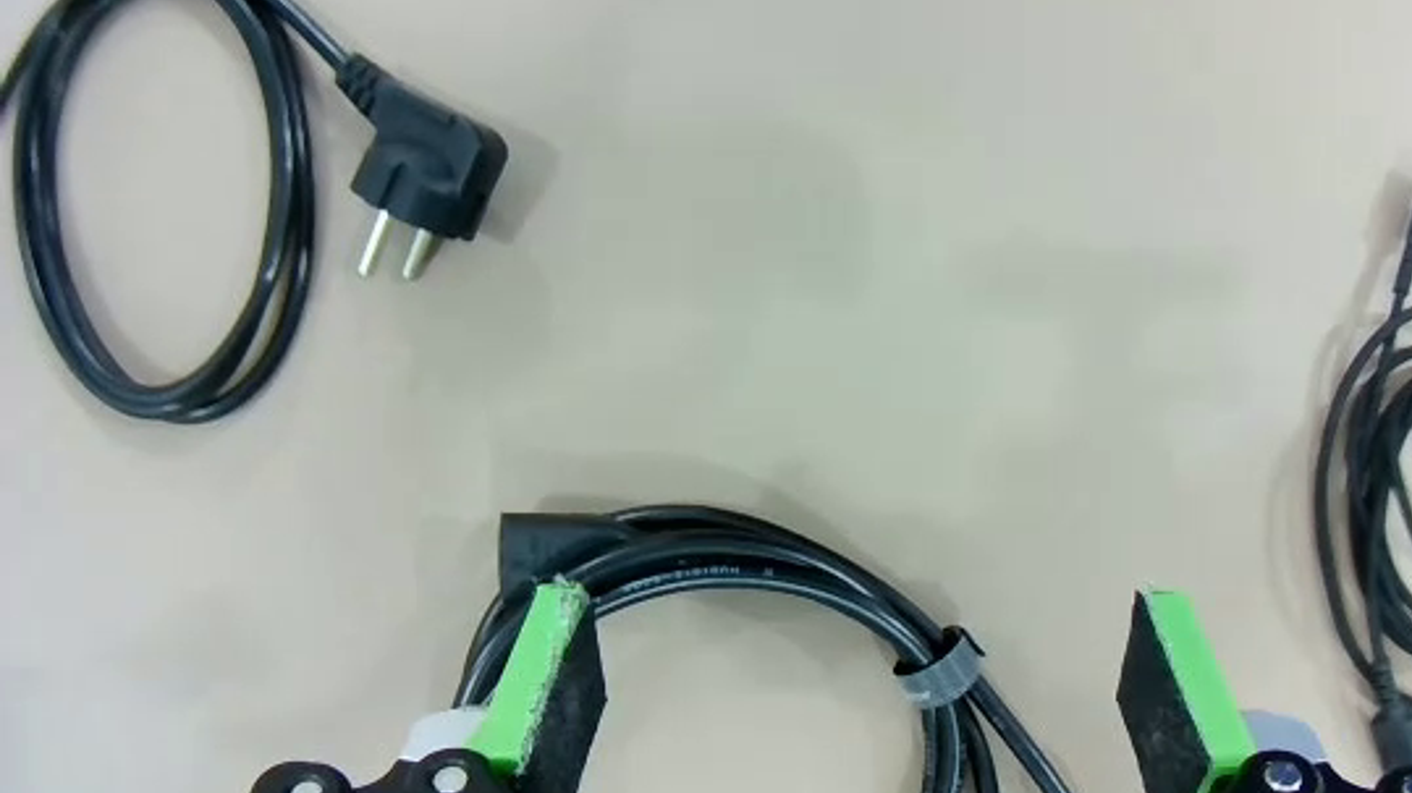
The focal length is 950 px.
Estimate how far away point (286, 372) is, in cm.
23.4
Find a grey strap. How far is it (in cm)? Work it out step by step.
Position in the image: (947, 679)
Opposite edges: (910, 702), (977, 643)
Span in the image = sqrt((977 - 910)^2 + (702 - 643)^2) = 89 px
Actual span ≈ 2.3 cm
Depth = focal length * actual span / span in the image = 950 * 2.3 / 89 = 24.6 cm
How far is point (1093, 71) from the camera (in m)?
0.286
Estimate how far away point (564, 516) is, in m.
0.228
